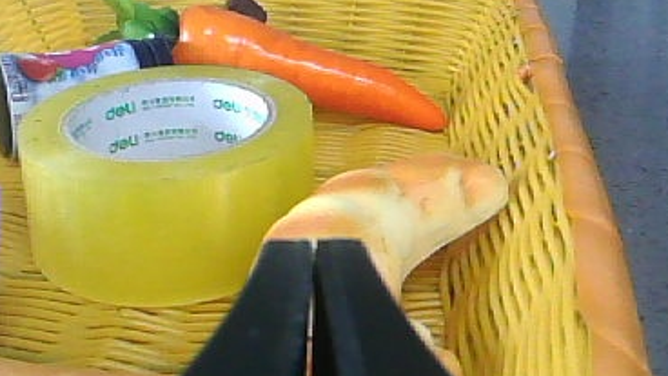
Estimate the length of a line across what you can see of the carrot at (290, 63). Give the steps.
Actual size ≈ 13.7 cm
Edges: (181, 29), (444, 112)
Size in pixels = √((444 - 181)² + (112 - 29)²) = 276 px
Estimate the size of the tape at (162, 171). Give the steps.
Actual size ≈ 10.0 cm
Edges: (25, 200), (311, 171)
Size in pixels = √((311 - 25)² + (200 - 171)²) = 287 px
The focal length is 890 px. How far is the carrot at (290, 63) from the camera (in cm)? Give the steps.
Distance = focal length × actual size / size in pixels = 890 × 13.7 / 276 = 44.2 cm
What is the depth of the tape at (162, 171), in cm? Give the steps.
Distance = focal length × actual size / size in pixels = 890 × 10.0 / 287 = 31.0 cm
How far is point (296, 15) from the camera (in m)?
0.531
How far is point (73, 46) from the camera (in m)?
0.495
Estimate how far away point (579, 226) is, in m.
0.234
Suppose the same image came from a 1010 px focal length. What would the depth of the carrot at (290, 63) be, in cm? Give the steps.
Distance = focal length × actual size / size in pixels = 1010 × 13.7 / 276 = 50.1 cm
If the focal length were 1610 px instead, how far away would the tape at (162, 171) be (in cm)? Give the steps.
Distance = focal length × actual size / size in pixels = 1610 × 10.0 / 287 = 56.1 cm
